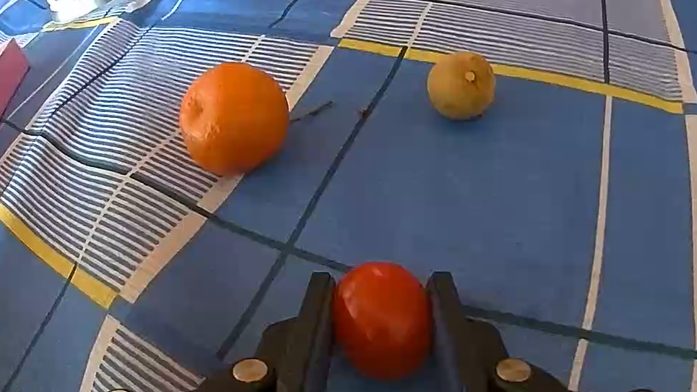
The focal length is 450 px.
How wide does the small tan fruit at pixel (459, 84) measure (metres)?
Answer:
I'd say 0.025 metres.
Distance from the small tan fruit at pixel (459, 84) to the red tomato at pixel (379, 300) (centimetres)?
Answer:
About 8.7 centimetres.
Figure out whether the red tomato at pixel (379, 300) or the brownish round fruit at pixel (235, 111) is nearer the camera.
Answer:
That's the red tomato.
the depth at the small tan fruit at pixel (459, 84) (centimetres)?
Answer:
I'd say 15.7 centimetres.
